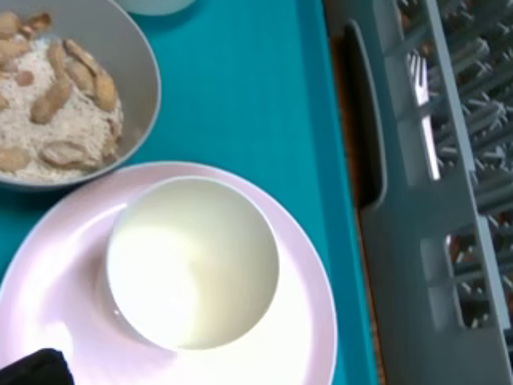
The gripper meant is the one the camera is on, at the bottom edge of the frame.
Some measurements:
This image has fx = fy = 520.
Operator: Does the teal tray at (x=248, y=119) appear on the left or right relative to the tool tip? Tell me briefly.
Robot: My answer: left.
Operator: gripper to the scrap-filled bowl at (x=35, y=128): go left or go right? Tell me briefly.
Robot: From what I can see, left.
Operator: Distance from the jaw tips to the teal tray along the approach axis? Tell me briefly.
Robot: The teal tray: 27.8 cm.
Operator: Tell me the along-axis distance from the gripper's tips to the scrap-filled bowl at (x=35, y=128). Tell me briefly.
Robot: About 19.0 cm along the axis.
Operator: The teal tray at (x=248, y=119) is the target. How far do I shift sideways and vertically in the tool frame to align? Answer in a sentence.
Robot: Move the gripper 4.9 cm left and 4.1 cm down.
